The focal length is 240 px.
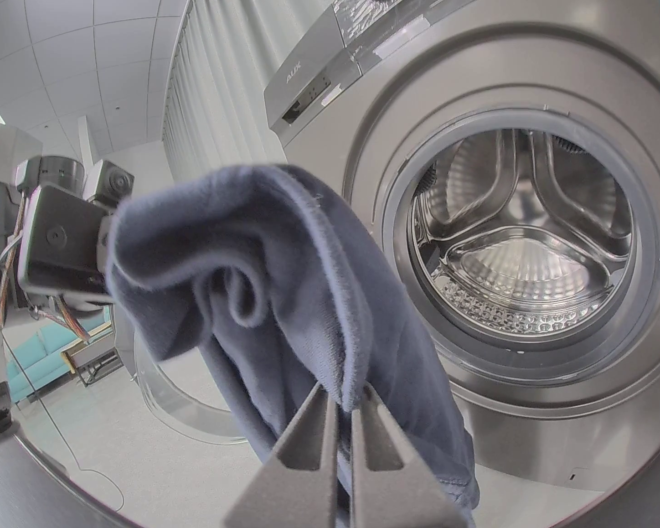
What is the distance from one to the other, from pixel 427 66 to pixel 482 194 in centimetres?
35.4

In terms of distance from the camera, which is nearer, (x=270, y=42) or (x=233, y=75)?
(x=270, y=42)

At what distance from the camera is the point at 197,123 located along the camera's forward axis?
1952mm

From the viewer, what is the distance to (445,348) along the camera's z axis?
0.316 metres

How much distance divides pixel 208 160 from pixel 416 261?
2.336 metres

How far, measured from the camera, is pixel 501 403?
26.6 cm

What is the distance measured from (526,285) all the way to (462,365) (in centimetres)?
27.4

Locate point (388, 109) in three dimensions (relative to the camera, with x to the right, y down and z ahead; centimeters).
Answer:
(6.5, -17.5, 23.2)

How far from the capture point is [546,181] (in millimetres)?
322

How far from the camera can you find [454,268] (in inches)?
21.96

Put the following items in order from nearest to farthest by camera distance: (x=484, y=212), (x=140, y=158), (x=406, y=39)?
(x=406, y=39) < (x=484, y=212) < (x=140, y=158)

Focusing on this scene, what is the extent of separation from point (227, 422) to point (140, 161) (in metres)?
4.767

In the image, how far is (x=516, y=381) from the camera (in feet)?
0.791

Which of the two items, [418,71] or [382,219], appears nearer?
[418,71]

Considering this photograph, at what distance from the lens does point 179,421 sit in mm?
283

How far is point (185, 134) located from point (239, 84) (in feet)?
5.574

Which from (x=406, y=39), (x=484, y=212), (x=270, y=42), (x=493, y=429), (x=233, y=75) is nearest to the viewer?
(x=406, y=39)

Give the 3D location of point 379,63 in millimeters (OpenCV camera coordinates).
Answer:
(52, -216, 201)

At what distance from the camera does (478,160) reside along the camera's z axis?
41.5cm

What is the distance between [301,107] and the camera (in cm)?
31.4

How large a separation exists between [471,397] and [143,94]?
13.574 feet

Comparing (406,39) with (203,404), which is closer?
(406,39)

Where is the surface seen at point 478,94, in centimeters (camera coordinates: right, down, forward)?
(13.5, -15.4, 16.2)
